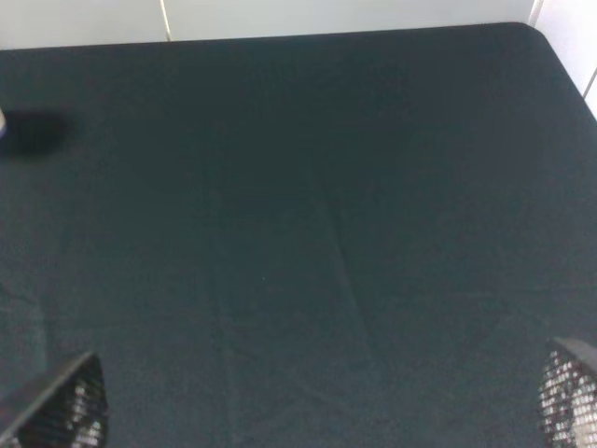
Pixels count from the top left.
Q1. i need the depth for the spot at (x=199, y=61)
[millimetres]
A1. 610 millimetres

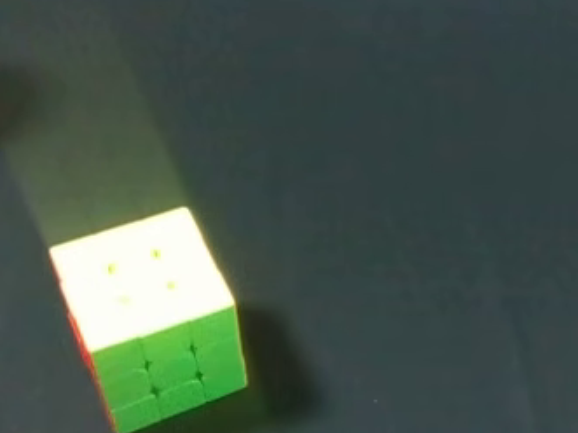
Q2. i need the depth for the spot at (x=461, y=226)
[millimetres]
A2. 502 millimetres

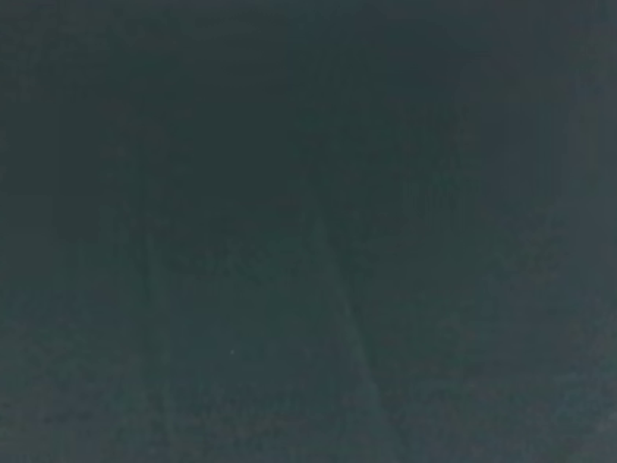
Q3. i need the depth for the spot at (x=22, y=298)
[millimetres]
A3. 452 millimetres

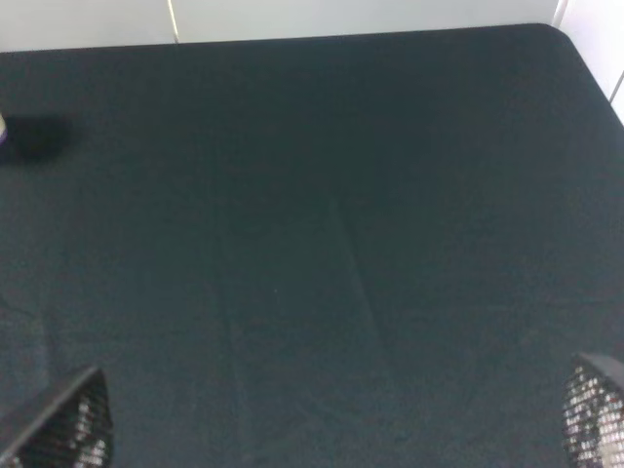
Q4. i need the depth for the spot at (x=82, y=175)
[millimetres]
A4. 508 millimetres

